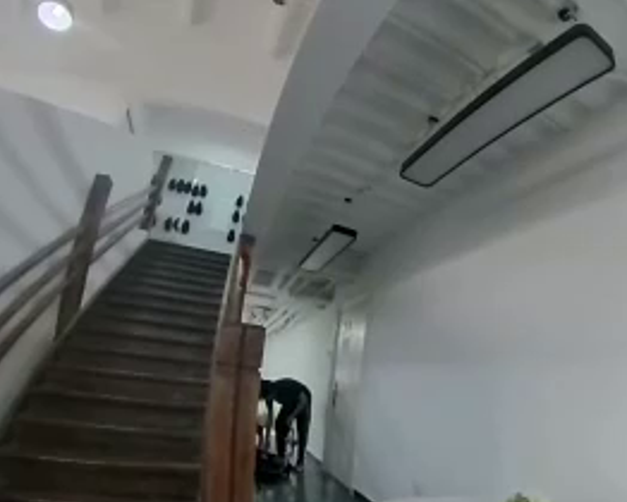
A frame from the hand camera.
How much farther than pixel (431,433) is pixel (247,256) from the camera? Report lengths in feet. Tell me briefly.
Pixel (247,256) is farther from the camera than pixel (431,433) by 5 feet.
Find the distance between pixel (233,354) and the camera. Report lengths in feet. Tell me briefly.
The estimated depth of pixel (233,354) from the camera is 4 feet.
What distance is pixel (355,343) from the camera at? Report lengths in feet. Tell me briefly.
Pixel (355,343) is at a depth of 13 feet.
